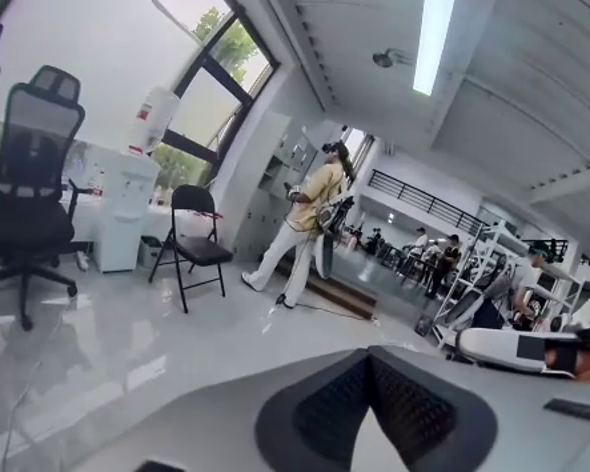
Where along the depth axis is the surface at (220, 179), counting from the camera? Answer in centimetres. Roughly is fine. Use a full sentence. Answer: From where the picture was taken, the surface at (220, 179) is about 247 cm away.
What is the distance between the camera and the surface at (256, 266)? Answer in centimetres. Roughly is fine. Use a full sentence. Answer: The depth of the surface at (256, 266) is 264 cm.
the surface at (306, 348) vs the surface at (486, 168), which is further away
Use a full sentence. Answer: When the surface at (306, 348) and the surface at (486, 168) are compared by camera distance, the farther is the surface at (486, 168).
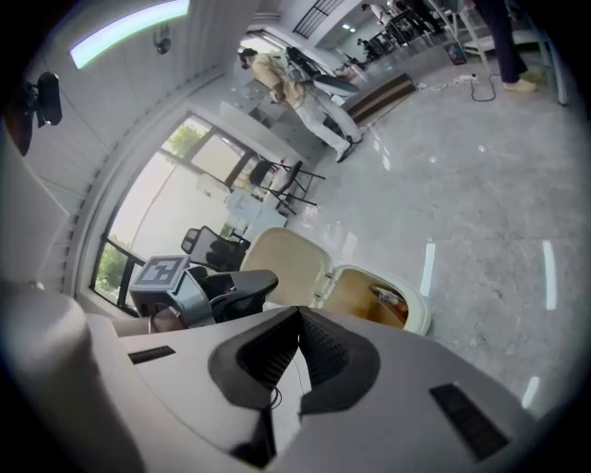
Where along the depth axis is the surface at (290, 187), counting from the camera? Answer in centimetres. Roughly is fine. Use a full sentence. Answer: From where the picture was taken, the surface at (290, 187) is about 216 cm away.
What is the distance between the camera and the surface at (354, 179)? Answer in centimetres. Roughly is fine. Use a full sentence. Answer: The depth of the surface at (354, 179) is 116 cm.
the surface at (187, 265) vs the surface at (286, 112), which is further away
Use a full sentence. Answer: When the surface at (187, 265) and the surface at (286, 112) are compared by camera distance, the farther is the surface at (286, 112).
